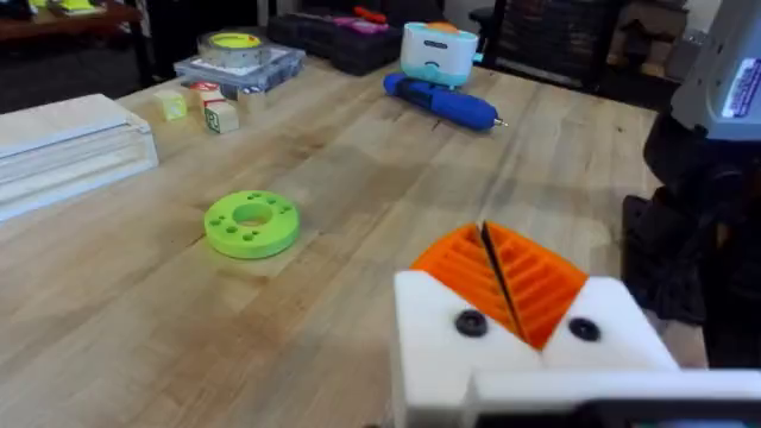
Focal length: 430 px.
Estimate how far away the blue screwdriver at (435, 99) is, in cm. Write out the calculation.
Real size ≈ 21.3 cm
Edges: (385, 81), (506, 124)
Size in the image = √((506 - 385)² + (124 - 81)²) = 128 px
Depth = focal length × real size / size in the image = 430 × 21.3 / 128 = 71.6 cm
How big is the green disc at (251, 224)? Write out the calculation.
Real size ≈ 8.6 cm
Edges: (205, 224), (299, 224)
Size in the image = 299 - 205 = 94 px
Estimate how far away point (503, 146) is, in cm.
64.1
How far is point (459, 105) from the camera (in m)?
0.662
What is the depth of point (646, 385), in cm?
8.3
